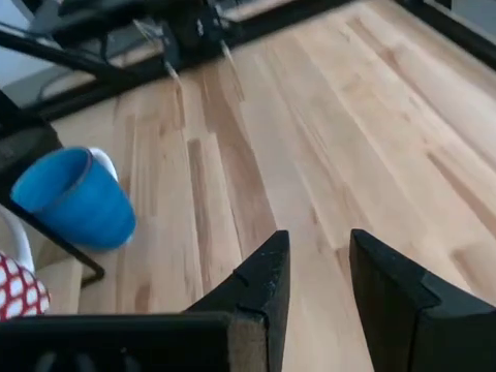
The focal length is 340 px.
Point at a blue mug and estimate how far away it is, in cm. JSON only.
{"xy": [72, 196], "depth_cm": 31.7}
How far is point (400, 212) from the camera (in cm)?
33.0
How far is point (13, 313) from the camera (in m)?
0.274
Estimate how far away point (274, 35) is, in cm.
63.1
